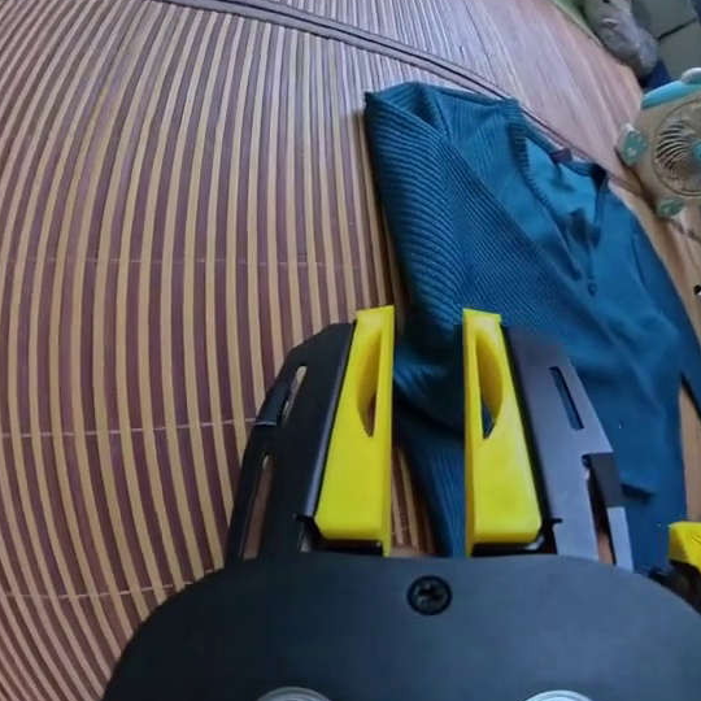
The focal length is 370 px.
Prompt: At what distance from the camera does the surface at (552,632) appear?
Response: 40 mm.

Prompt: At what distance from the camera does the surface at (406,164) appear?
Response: 246 mm.

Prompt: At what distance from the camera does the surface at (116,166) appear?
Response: 179 mm.

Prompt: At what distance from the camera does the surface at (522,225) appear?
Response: 319 mm.

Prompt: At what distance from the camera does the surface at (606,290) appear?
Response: 404 mm.

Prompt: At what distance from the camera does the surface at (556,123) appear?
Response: 443 mm.

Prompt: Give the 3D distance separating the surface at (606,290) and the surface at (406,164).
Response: 344 mm.

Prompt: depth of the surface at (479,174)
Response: 299 mm.

